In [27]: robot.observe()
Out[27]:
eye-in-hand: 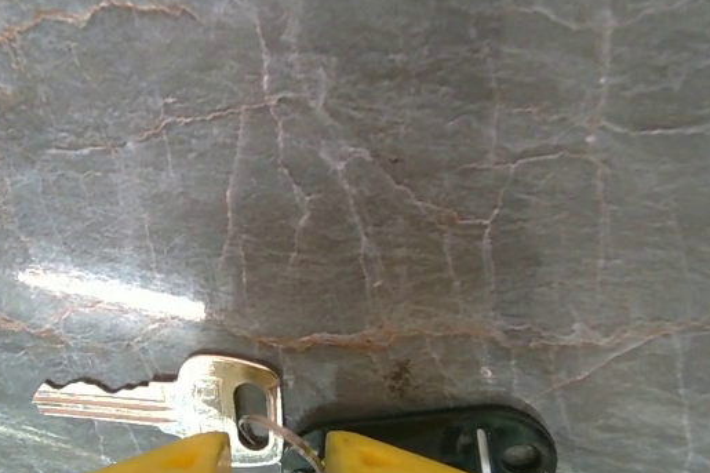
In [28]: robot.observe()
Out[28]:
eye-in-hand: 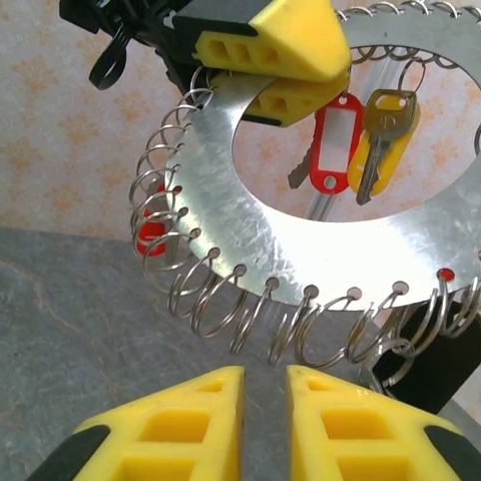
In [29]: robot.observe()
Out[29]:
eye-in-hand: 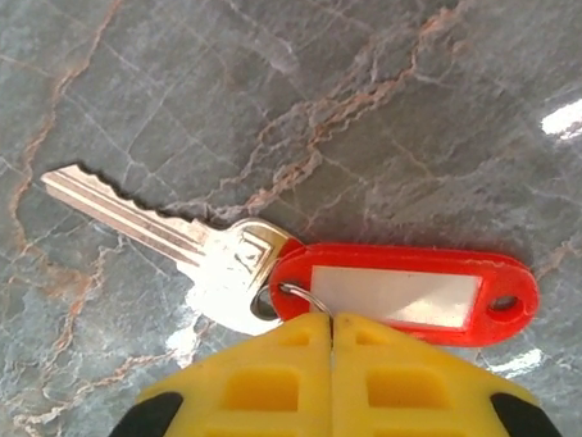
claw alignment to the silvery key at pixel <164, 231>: Left: 32 millimeters, up: 18 millimeters
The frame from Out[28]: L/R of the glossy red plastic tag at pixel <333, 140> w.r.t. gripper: Right
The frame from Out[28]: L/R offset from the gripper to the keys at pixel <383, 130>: Right: 50 millimeters
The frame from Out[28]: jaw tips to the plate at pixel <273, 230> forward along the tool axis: 41 millimeters
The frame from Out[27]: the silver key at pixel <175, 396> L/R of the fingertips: Left
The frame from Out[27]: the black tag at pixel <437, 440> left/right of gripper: Right
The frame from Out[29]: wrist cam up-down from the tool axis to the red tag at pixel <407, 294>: Up: 9 millimeters
